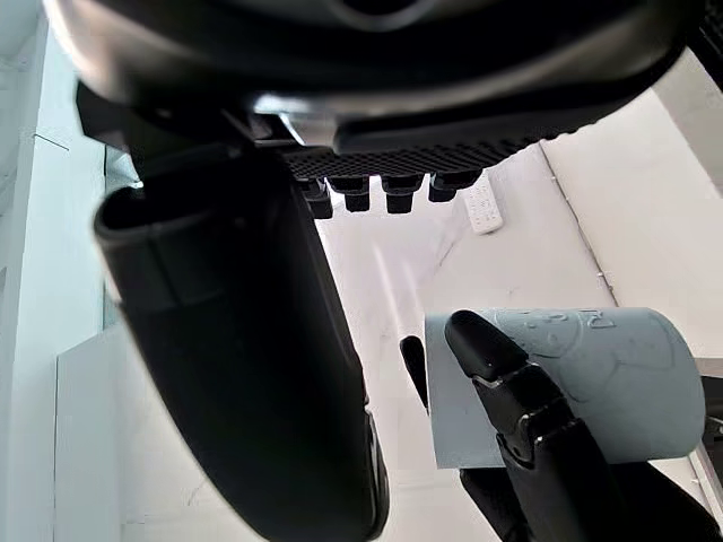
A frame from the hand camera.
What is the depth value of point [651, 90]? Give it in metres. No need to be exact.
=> 0.32
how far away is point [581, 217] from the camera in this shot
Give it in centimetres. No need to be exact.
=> 73
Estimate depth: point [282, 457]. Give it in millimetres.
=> 63
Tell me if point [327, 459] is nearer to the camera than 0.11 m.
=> Yep.
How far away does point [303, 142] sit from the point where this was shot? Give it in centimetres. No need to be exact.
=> 7
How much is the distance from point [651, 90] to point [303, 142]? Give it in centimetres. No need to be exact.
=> 41
